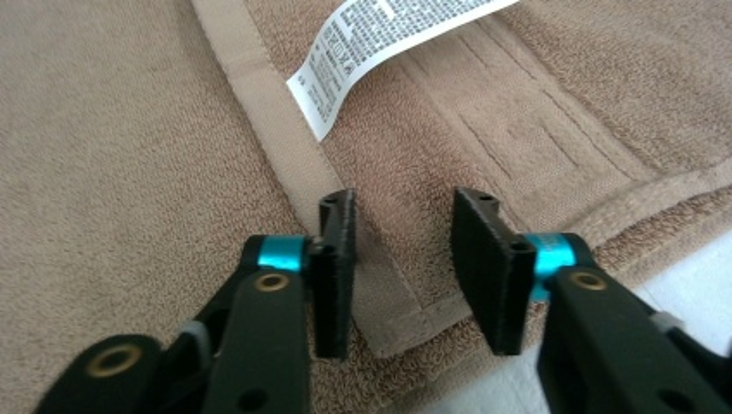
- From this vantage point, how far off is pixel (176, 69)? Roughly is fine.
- The camera's distance to pixel (176, 69) comes out to 19 cm.
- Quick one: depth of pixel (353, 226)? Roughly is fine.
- Measured from the camera, pixel (353, 226) is 9 cm away.
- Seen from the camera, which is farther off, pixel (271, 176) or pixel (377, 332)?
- Looking at pixel (271, 176) and pixel (377, 332), the one further back is pixel (271, 176).
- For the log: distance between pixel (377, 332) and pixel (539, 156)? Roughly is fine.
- The estimated distance from pixel (539, 156) to pixel (377, 332) is 9 cm.
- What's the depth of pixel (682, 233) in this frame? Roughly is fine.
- Looking through the camera, pixel (682, 233) is about 12 cm away.
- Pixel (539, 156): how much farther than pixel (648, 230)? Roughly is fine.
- The camera's distance to pixel (539, 156) is greater than its distance to pixel (648, 230) by 2 cm.
